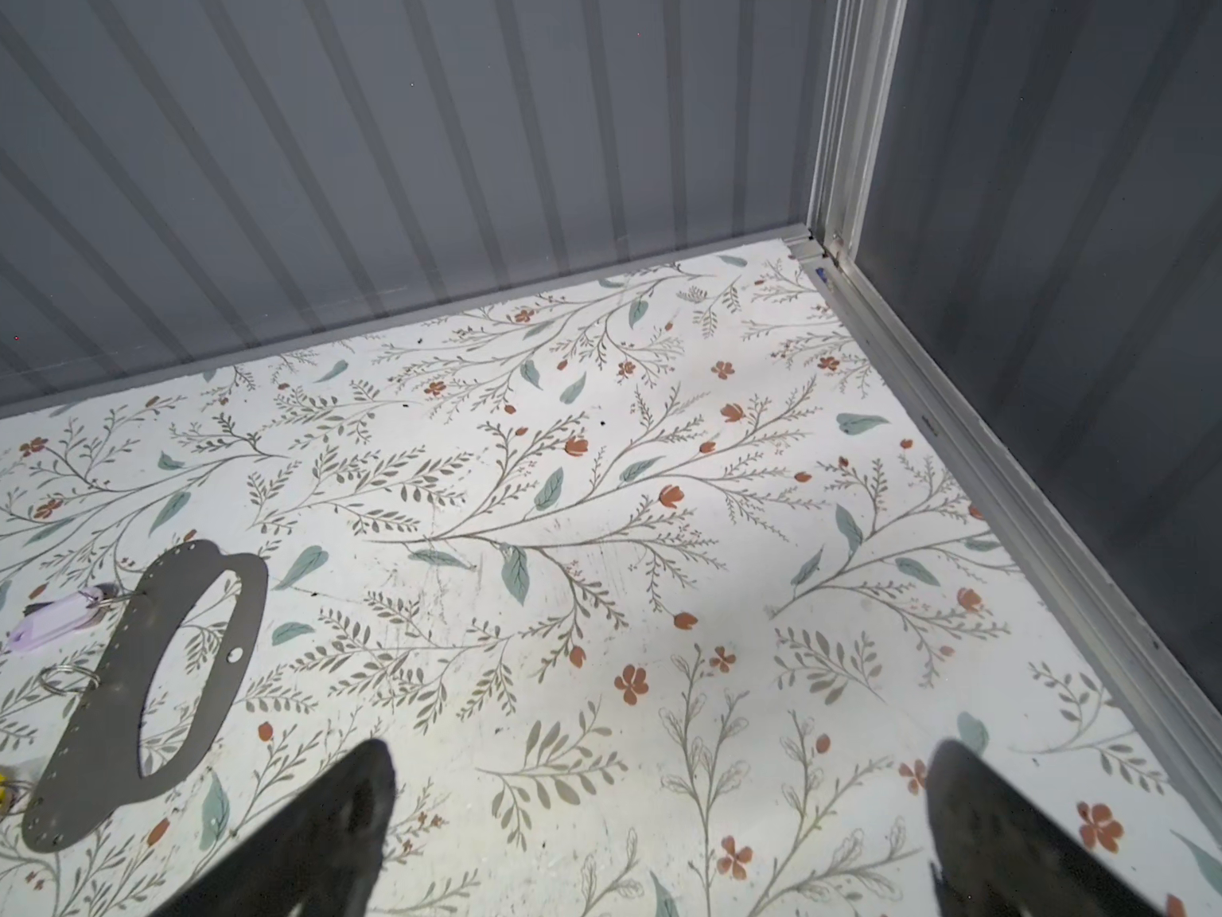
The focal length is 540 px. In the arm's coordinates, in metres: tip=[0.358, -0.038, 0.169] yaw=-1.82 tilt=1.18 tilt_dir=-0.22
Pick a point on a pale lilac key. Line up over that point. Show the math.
Pale lilac key: at (57, 618)
Going straight down, the gripper lands at: (693, 882)
Offset right in the image ≈ -0.361 m
Offset up in the image ≈ 0.110 m
Image right, in the arm's axes = (cos(yaw), sin(yaw)) = (cos(-1.82), sin(-1.82)) = (-0.247, -0.969)
Image up, in the arm's axes = (-sin(yaw), cos(yaw)) = (0.969, -0.247)
Move = offset right × image right + offset up × image up = -0.361 × (-0.247, -0.969) + 0.110 × (0.969, -0.247) = (0.196, 0.323) m
Goal = tip + move = (0.358, -0.038) + (0.196, 0.323) = (0.554, 0.285) m
Distance to move = √(0.196² + 0.323²) = 0.378 m
Already lined up (within 0.02 m)? 0.378 ≥ 0.02, so no
